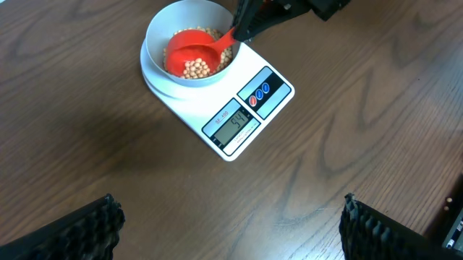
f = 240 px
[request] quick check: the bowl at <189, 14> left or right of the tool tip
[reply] left
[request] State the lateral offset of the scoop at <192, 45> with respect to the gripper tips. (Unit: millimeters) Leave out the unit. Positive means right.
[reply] -46
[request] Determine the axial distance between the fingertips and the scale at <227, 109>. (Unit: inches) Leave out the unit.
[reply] 10
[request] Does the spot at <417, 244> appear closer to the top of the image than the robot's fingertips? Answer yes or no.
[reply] no
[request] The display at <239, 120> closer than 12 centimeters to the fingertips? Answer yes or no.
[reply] no
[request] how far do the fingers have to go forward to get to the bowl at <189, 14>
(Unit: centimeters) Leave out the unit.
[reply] 29
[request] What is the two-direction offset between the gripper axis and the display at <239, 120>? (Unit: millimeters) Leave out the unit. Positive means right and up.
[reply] [9, -63]
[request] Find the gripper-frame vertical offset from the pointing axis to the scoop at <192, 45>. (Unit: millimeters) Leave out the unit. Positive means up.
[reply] 41
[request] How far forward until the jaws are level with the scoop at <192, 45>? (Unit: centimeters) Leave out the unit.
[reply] 21
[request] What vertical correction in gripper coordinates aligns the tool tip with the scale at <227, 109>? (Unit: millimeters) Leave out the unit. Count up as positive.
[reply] -50
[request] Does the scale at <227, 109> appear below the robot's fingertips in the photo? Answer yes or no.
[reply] no
